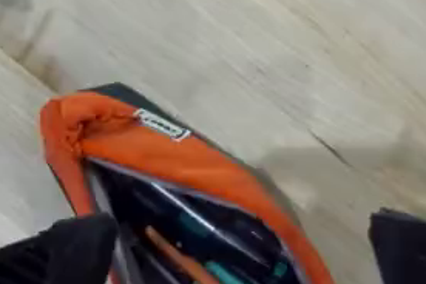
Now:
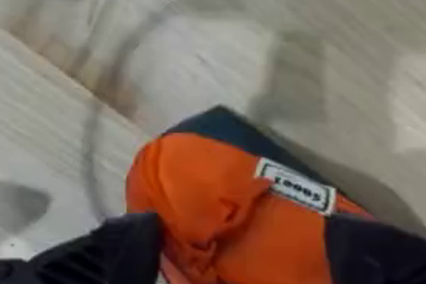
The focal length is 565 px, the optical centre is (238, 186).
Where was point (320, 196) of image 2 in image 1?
[176, 131]
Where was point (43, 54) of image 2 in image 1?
[1, 47]
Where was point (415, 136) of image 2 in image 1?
[257, 106]
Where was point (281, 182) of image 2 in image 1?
[149, 120]
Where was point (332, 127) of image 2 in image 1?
[200, 100]
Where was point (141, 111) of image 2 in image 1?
[65, 88]
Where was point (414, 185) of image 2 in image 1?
[260, 144]
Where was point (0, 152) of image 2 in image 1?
out of view
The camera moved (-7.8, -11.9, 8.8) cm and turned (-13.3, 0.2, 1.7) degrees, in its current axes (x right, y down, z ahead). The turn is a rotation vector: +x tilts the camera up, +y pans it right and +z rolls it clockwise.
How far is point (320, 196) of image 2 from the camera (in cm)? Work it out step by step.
Match in image 1: (176, 131)
Lens distortion: small
With the camera's turn undone = (176, 131) rotated by (13.3, -0.2, -1.7) degrees = (167, -5)
Disparity in y = -5 − 196 = -201 px
Pixels from centre = -5 − 186 = -191 px
Depth = (focal length × move down − pixels from centre × move ahead) / disparity = (565 × (-11.9) − (-191) × 8.8) / (-201) = (-6723.5 − (-1680.8)) / (-201) = -5042.7 / (-201) = 25.1 cm
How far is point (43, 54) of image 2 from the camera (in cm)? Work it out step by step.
Match in image 1: (1, 47)
Lens distortion: small
With the camera's turn undone = (1, 47) rotated by (13.3, -0.2, -1.7) degrees = (-29, -96)
Disparity in y = -96 − 54 = -150 px
Pixels from centre = -96 − 186 = -282 px
Depth = (focal length × move down − pixels from centre × move ahead) / disparity = (565 × (-11.9) − (-282) × 8.8) / (-150) = (-6723.5 − (-2481.6)) / (-150) = -4241.9 / (-150) = 28.3 cm
